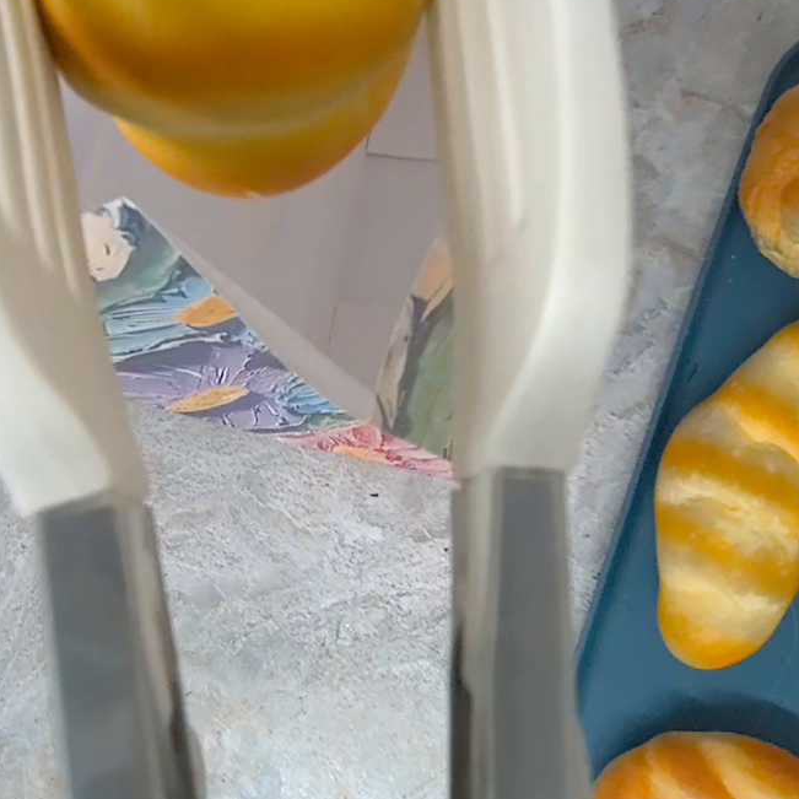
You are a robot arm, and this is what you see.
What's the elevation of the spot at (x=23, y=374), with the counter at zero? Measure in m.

It's 0.331 m up.

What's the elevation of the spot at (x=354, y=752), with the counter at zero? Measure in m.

Its height is 0.000 m.

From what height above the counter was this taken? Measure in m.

The camera is at 0.382 m.

